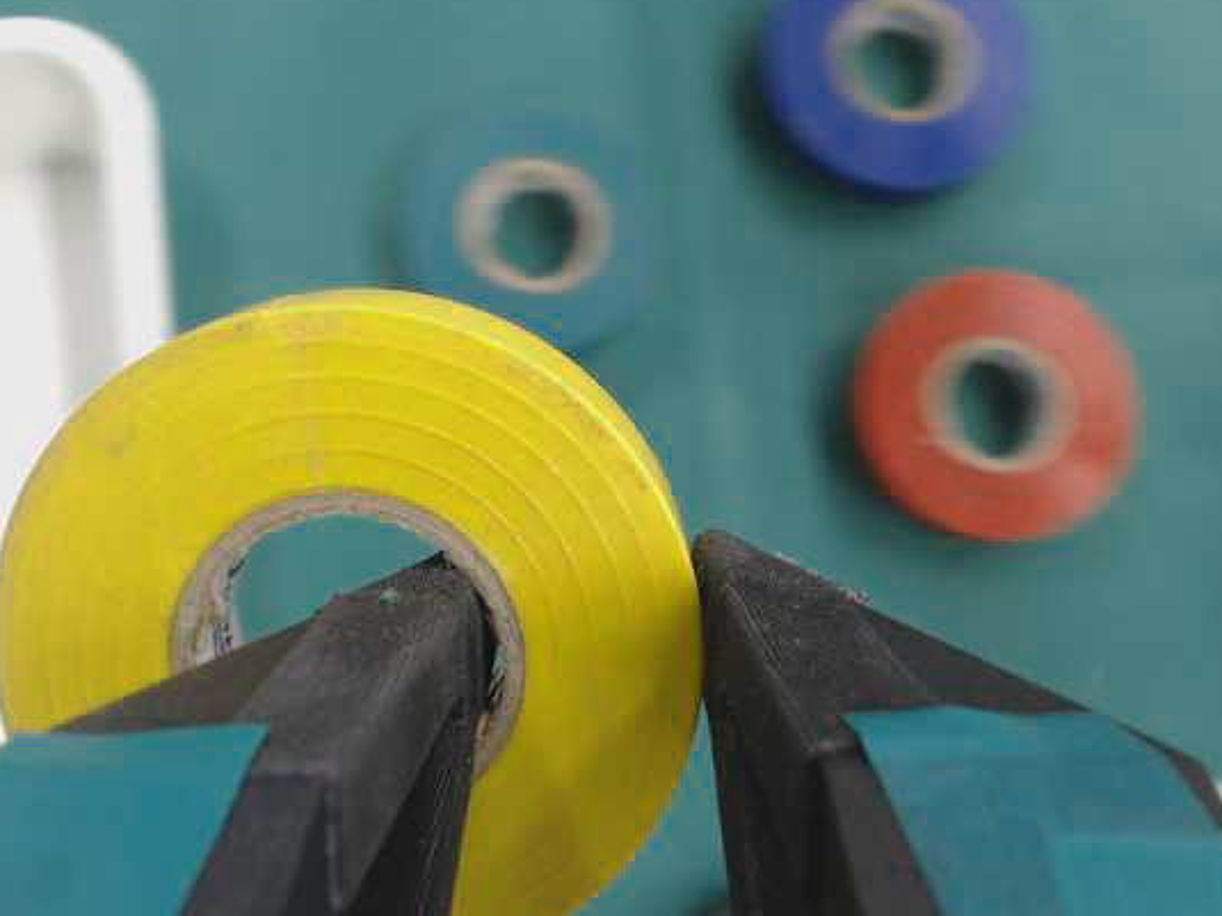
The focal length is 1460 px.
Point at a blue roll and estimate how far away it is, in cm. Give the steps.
Location: (930, 145)
Edge pixels: (766, 90), (1031, 90)
Span in the image = 1031 - 766 = 265 px
True span: about 7.6 cm
Distance from the camera = focal length * true span / span in the image = 1460 * 7.6 / 265 = 41.9 cm
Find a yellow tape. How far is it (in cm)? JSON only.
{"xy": [419, 400], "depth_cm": 14.0}
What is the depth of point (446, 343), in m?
0.139
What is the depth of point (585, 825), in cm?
15.3
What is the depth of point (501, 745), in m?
0.150
